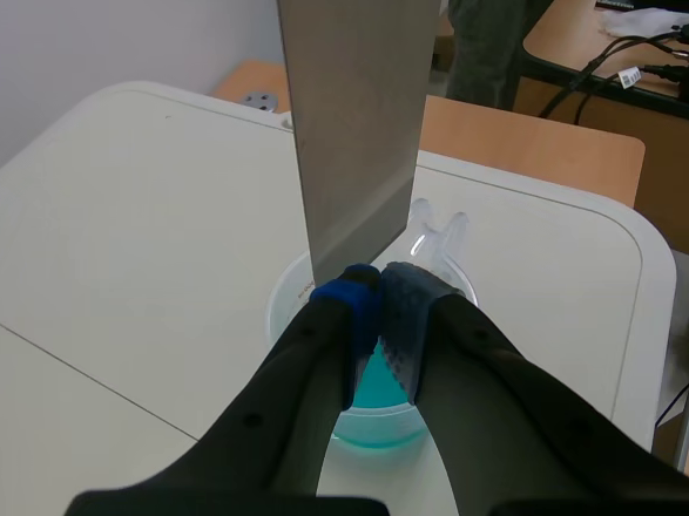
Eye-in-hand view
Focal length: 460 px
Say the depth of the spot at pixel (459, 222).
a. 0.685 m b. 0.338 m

b

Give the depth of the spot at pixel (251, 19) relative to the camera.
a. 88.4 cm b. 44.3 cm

a

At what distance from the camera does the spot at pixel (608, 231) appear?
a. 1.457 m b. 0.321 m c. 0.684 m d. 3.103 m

b

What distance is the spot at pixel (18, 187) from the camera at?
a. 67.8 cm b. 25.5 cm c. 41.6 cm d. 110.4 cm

c

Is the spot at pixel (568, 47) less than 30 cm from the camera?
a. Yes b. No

b

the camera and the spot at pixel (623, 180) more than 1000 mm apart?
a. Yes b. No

b

